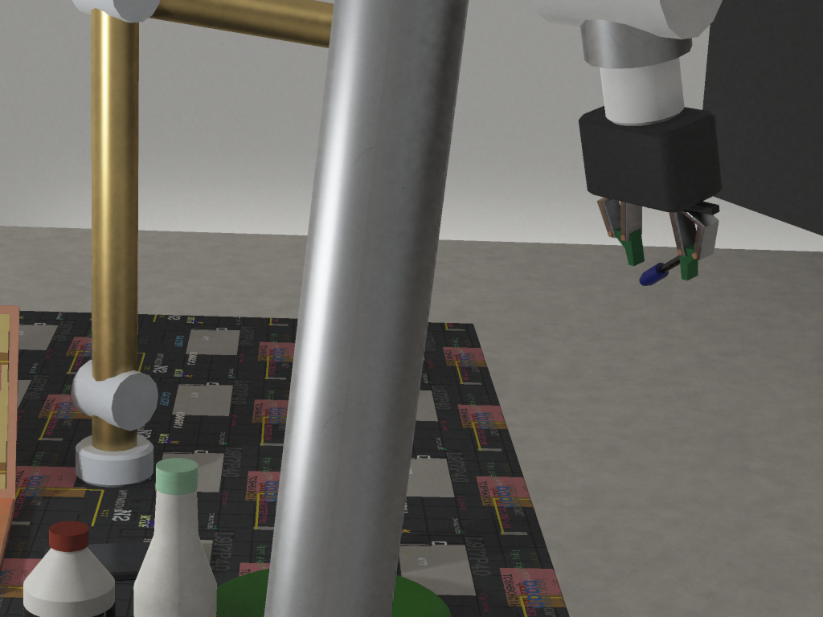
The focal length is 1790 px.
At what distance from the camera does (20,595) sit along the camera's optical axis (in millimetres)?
1602

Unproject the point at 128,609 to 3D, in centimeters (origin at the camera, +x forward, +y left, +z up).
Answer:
(158.5, 25.0, -26.6)

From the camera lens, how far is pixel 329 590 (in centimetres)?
109.4

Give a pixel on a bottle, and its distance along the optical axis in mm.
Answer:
(69, 578), 1359 mm

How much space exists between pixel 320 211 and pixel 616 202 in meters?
0.410

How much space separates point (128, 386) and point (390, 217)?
84.8cm

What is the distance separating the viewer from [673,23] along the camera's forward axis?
126.3 cm

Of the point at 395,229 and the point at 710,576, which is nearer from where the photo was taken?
the point at 395,229

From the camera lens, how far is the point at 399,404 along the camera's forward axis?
1085 millimetres

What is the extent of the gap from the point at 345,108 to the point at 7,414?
0.864 m

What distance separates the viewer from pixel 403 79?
3.422ft

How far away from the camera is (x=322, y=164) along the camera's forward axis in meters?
1.072

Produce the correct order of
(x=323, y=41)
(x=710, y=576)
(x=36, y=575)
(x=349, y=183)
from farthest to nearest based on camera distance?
(x=710, y=576) → (x=323, y=41) → (x=36, y=575) → (x=349, y=183)

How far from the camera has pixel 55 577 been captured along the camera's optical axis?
4.459ft

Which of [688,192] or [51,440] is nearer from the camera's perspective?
[688,192]

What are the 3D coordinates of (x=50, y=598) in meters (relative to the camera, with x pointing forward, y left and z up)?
(1.353, 0.273, -0.219)

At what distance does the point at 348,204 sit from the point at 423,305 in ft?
0.260

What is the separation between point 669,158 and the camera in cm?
130.8
